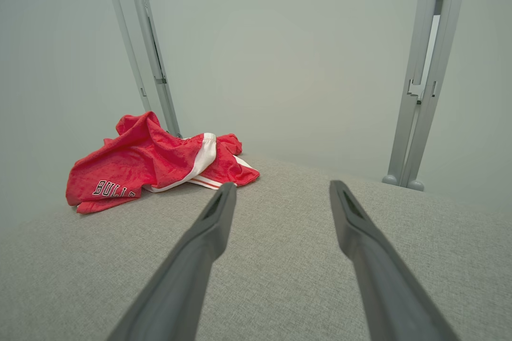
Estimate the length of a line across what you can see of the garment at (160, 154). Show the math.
Physical size ~ 31.8 cm
Opposite edges: (71, 171), (238, 140)
Apparent size = sqrt((238 - 71)**2 + (171 - 140)**2) = 170 px
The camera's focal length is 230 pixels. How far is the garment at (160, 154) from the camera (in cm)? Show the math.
Depth = focal length * physical size / apparent size = 230 * 31.8 / 170 = 43.0 cm
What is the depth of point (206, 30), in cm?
82.6
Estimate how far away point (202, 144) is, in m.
0.399
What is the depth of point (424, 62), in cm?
53.0
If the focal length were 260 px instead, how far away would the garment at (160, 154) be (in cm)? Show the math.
Depth = focal length * physical size / apparent size = 260 * 31.8 / 170 = 48.6 cm
